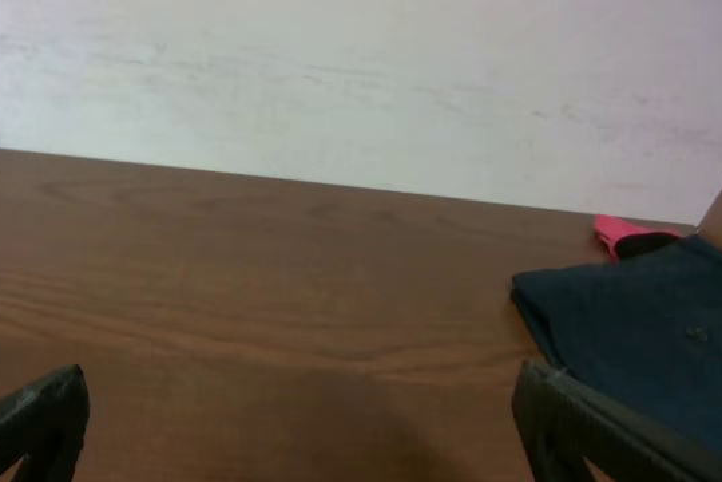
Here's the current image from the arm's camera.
- sideways alignment to the dark blue garment at (626, 319): Right 26.6 centimetres
- the dark blue garment at (626, 319) distance along gripper axis: 22.1 centimetres
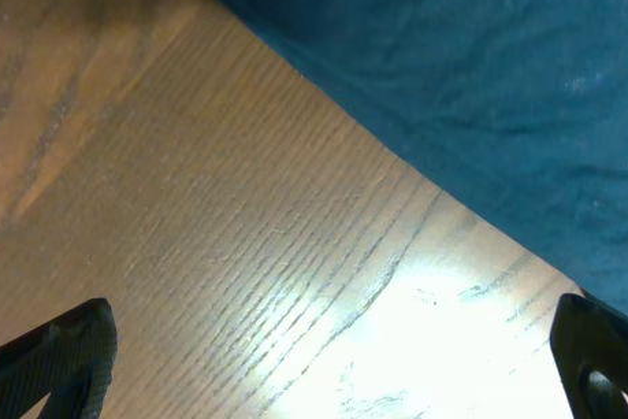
- sideways alignment to the dark blue garment at (545, 55): Right 10.2 centimetres
- the dark blue garment at (545, 55) distance along gripper axis: 14.3 centimetres
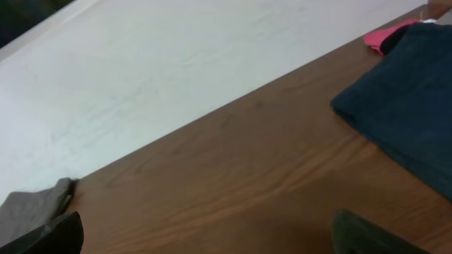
- sideways alignment to the dark blue garment at (397, 104): Right 27.3 centimetres
- the dark blue garment at (397, 104) distance along gripper axis: 27.4 centimetres
